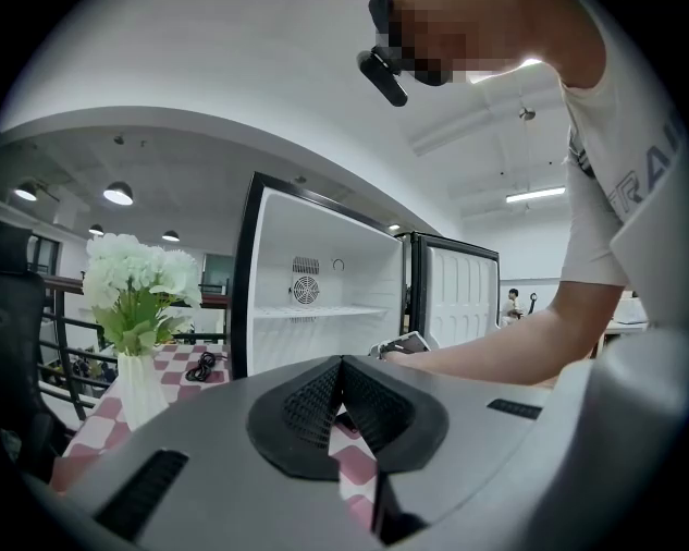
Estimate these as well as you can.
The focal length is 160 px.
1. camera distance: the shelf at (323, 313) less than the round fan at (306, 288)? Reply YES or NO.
YES
